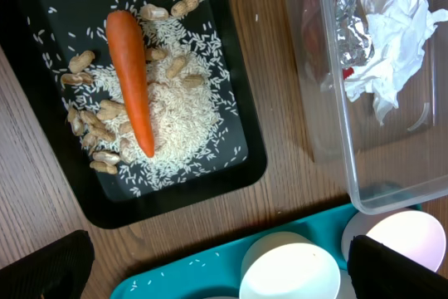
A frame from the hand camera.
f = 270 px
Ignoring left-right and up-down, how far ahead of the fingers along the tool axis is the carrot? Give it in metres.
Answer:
0.178m.
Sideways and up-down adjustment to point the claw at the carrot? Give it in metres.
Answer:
0.083m left, 0.063m up.
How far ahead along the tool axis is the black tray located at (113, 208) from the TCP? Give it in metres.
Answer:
0.162m.
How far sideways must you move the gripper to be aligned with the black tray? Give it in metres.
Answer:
0.117m left.
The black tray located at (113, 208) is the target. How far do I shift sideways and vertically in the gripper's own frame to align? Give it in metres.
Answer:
0.117m left, 0.112m down.
